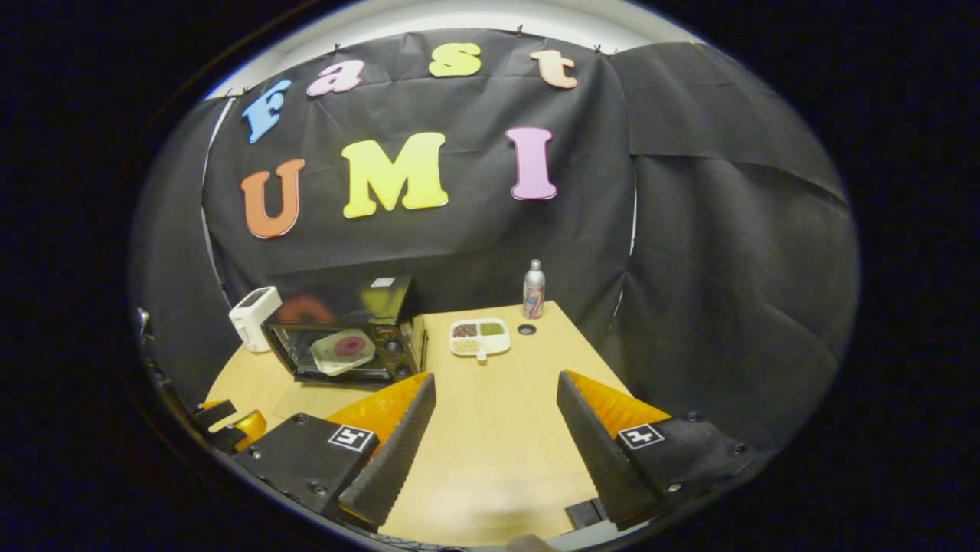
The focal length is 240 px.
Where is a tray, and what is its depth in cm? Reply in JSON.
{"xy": [478, 343], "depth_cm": 59.7}
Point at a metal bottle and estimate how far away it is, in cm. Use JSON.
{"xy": [536, 277], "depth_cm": 67.9}
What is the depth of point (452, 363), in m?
0.546
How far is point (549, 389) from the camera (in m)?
0.447
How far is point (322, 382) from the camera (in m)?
0.417
